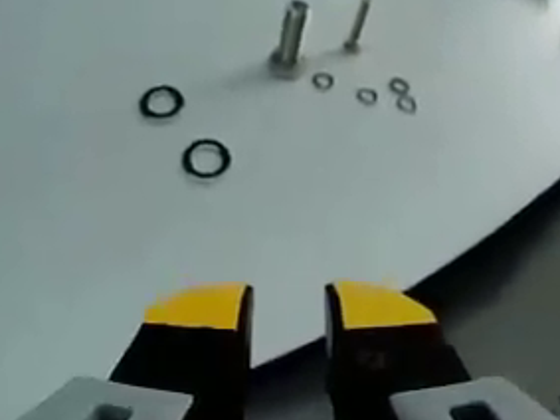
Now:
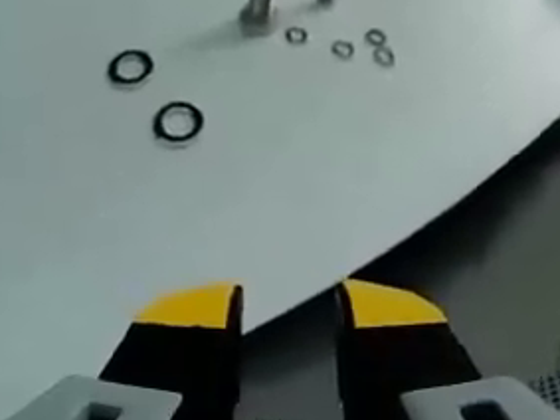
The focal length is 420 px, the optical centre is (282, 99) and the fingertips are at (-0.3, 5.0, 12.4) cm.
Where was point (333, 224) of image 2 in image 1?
[351, 262]
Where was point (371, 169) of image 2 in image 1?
[390, 213]
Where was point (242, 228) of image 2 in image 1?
[263, 265]
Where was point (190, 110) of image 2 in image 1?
[218, 148]
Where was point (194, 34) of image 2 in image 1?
[224, 74]
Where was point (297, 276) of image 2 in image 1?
[314, 313]
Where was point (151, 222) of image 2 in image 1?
[174, 254]
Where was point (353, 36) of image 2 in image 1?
[377, 84]
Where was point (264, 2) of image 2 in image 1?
[293, 48]
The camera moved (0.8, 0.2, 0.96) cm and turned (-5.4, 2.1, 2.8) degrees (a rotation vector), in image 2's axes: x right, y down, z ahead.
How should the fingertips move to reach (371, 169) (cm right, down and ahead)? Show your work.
Match in image 1: (390, 213)
Lens distortion: small
With the camera's turn undone = (390, 213) rotated by (5.4, -2.1, -2.8) degrees = (376, 166)
Parallax in x = 376 - 371 = 5 px, too small to triangulate
Depth by eye ≈ 28.4 cm
Right of the camera = (x - centre x) · depth / focal length = (371 - 282) · 28.4 / 420 = 6.0 cm
Down from the camera = (y - centre y) · depth / focal length = (169 - 99) · 28.4 / 420 = 4.7 cm
From the fingertips = (right, down, depth) - fingertips = (6.0, 4.7, 28.4) - (-0.3, 5.0, 12.4) = (6.3, -0.3, 16.0) cm
Between the fingers? no
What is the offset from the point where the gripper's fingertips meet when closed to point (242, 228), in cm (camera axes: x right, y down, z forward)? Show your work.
Match in image 1: (263, 265)
Lens distortion: too large to triangulate
Depth by eye ≈ 24.8 cm
Right of the camera ≈ -2.5 cm
Down from the camera ≈ 7.9 cm
From the fingertips = (right, down, depth) - fingertips = (-2.5, 7.9, 24.8) - (-0.3, 5.0, 12.4) = (-2.2, 2.9, 12.4) cm
Between the fingers? no
